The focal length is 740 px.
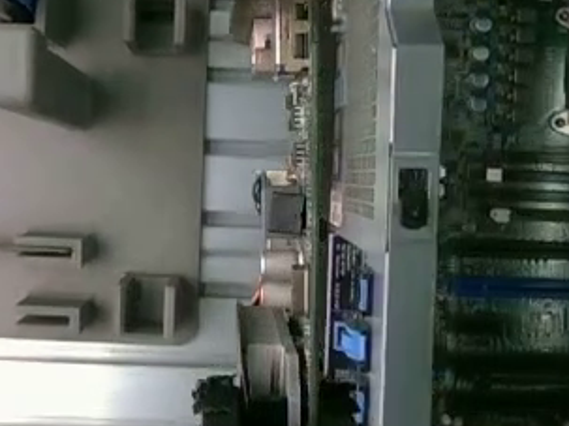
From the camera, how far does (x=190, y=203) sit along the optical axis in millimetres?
403

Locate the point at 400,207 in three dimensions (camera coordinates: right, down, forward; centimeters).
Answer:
(3.8, -0.2, 24.5)

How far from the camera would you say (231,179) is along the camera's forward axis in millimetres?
408

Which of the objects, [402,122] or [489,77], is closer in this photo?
[402,122]

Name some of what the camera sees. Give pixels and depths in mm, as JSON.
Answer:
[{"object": "case wall", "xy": [406, 107], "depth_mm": 243}, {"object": "gpu", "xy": [275, 353], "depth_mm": 145}]

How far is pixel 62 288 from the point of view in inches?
15.72

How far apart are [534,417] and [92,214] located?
0.857ft

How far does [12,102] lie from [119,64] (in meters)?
0.14

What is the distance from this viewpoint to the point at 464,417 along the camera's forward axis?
403 millimetres

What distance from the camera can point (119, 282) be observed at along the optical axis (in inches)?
14.62

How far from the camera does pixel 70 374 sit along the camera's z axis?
409mm

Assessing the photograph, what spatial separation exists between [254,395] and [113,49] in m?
0.29

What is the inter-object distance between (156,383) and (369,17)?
0.23 m

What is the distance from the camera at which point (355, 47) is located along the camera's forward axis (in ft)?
1.07

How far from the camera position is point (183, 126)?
400mm

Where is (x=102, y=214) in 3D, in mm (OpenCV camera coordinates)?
(-100, 1, 400)

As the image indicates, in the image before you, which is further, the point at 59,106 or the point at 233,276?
the point at 233,276

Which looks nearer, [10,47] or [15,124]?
[10,47]
